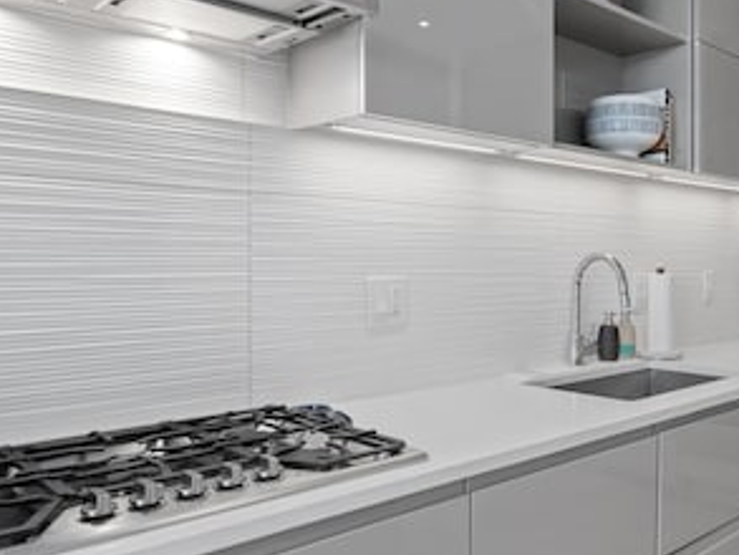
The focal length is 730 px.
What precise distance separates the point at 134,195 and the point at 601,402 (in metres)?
1.09

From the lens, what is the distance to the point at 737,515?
73.2 inches

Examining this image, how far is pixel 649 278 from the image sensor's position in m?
2.46

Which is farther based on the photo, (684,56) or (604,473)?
(684,56)

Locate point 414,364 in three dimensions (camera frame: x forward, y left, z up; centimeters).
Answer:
(192, -13, -22)

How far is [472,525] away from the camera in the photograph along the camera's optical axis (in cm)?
127

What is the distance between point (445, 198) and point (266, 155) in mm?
524

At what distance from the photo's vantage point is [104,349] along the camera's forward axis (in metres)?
1.49

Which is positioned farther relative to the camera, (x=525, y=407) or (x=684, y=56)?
(x=684, y=56)

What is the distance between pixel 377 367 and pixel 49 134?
851 mm

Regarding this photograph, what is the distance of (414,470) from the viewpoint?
119cm

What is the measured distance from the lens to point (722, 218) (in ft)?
9.47

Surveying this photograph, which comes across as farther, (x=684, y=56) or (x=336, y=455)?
(x=684, y=56)

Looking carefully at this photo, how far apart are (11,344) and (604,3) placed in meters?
1.64

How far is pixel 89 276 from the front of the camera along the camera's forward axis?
148cm

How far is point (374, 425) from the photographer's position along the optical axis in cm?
153

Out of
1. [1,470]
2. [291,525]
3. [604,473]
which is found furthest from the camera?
[604,473]

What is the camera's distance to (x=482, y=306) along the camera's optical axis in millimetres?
2064

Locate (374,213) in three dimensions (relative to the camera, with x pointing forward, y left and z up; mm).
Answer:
(1842, -24, 159)

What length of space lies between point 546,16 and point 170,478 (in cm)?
136

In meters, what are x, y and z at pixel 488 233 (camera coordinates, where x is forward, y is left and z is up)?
(2.08, -0.35, 0.13)

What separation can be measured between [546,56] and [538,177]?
487 mm

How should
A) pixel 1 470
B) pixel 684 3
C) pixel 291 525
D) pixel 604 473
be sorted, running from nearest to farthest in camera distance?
pixel 291 525
pixel 1 470
pixel 604 473
pixel 684 3
